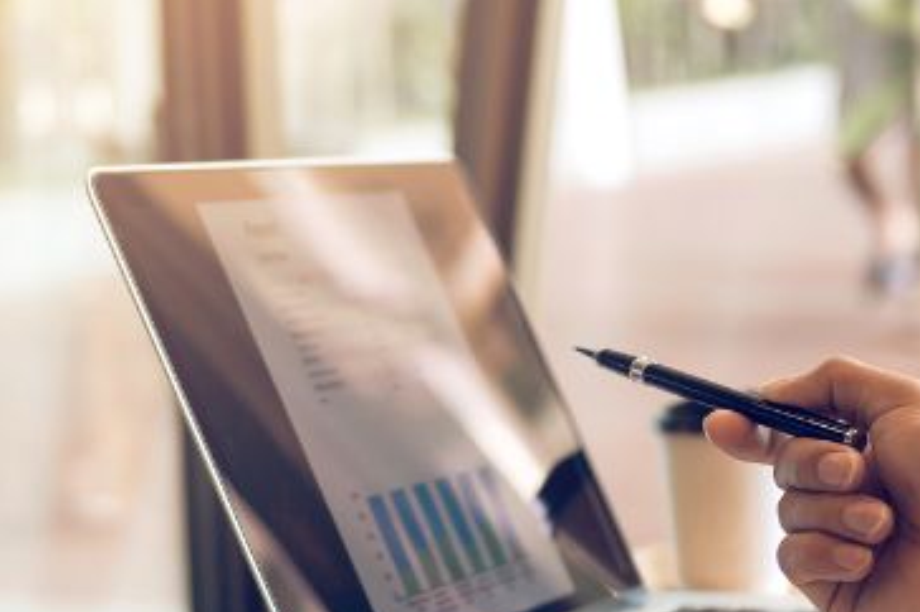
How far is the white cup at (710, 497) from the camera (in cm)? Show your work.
Opposite edges: (701, 408), (726, 592)
Actual span ≈ 12.9 cm
Span in pixels = √((726 − 701)² + (592 − 408)²) = 186 px
Focal length ≈ 2240 px
Distance from the camera = focal length × actual span ÷ span in pixels = 2240 × 12.9 ÷ 186 = 155.4 cm
